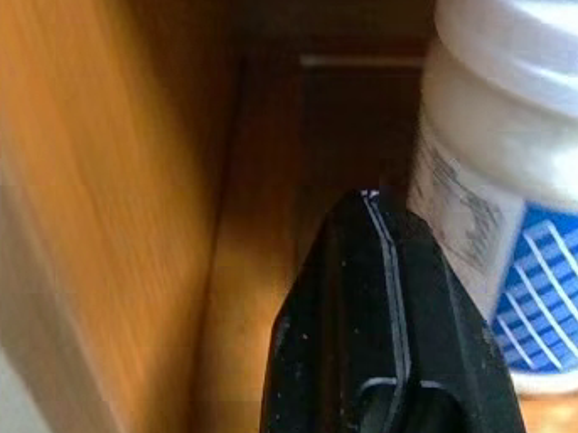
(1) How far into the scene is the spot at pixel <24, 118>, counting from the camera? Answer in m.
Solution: 0.078 meters.
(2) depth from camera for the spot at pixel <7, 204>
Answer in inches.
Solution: 3.0 inches.
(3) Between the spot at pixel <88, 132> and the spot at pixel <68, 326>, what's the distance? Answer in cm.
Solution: 2.6 centimeters.
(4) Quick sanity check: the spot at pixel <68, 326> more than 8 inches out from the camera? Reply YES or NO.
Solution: NO.
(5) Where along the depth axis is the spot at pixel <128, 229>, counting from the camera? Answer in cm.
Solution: 9.9 centimeters.
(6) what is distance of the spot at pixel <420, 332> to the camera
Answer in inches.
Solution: 2.9 inches.
